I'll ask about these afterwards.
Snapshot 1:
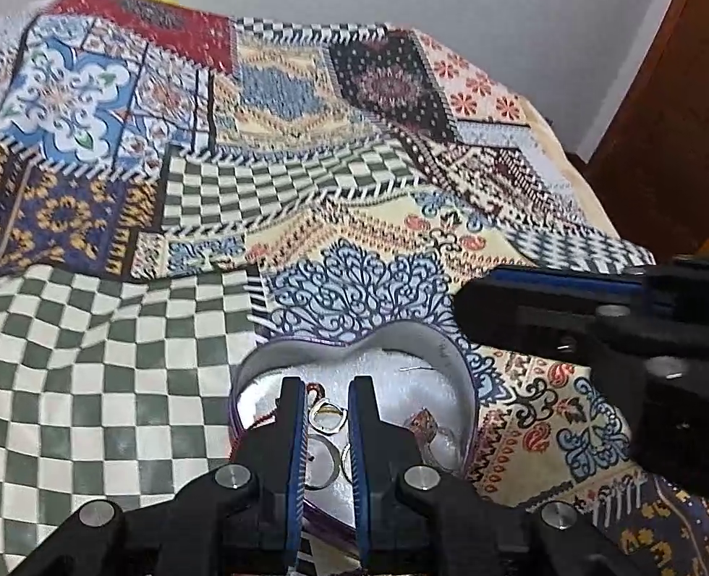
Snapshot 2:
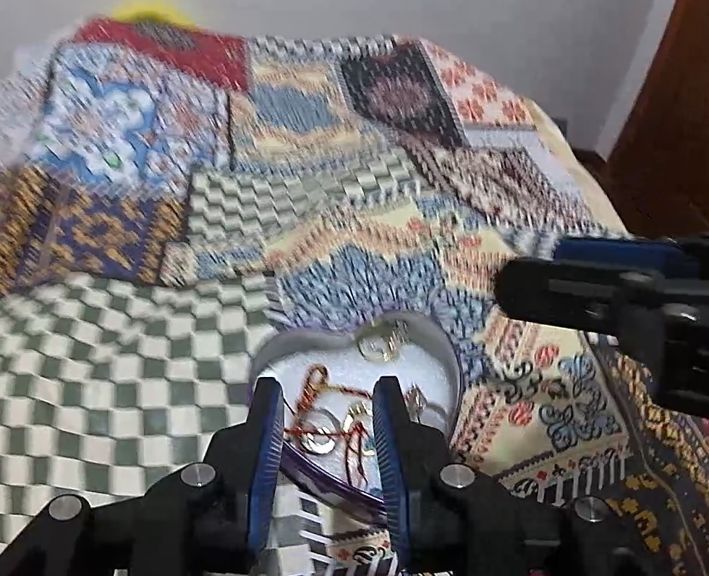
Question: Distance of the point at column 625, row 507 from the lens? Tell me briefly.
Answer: Somewhere near 16.7 cm.

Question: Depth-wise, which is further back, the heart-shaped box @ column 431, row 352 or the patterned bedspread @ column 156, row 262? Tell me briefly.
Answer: It's the patterned bedspread.

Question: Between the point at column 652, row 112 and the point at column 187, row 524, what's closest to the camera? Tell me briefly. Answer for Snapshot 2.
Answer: Looks like the point at column 187, row 524.

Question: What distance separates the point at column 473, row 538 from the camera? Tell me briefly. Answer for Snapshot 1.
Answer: It's roughly 6.3 cm from the lens.

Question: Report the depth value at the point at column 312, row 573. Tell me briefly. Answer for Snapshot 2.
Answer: 16.3 cm, roughly.

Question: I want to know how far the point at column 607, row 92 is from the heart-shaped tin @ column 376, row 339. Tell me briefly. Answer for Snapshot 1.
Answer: Best guess: 218.9 cm.

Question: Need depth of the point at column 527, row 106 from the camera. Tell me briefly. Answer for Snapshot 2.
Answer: Estimated at 61.5 cm.

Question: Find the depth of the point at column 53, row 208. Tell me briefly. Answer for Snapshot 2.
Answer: 29.4 cm from the camera.

